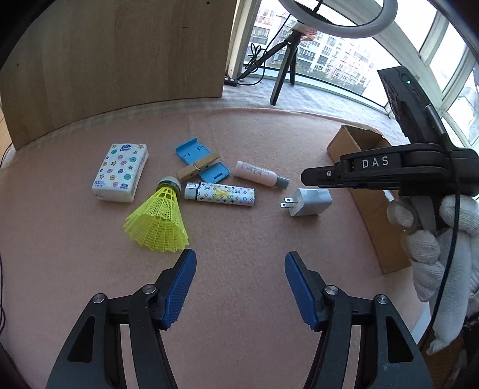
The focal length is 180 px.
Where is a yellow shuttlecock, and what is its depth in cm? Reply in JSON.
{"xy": [152, 231], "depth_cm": 17.1}
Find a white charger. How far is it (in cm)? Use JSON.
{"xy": [305, 201], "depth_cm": 19.8}
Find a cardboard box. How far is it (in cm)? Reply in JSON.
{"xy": [350, 139], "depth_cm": 24.9}
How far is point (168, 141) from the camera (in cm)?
24.6
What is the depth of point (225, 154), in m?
0.253
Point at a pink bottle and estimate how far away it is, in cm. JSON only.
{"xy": [245, 171], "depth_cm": 22.4}
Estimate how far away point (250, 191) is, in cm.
21.8
